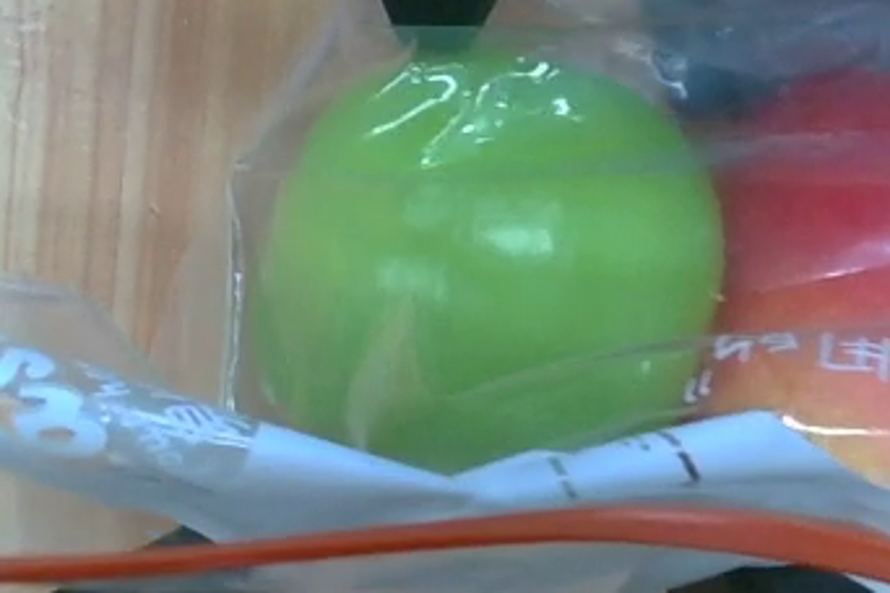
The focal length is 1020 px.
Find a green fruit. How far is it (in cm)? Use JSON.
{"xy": [487, 284], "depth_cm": 14.8}
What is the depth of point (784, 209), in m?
0.179
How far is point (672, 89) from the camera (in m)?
0.206
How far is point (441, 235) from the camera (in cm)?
14.8
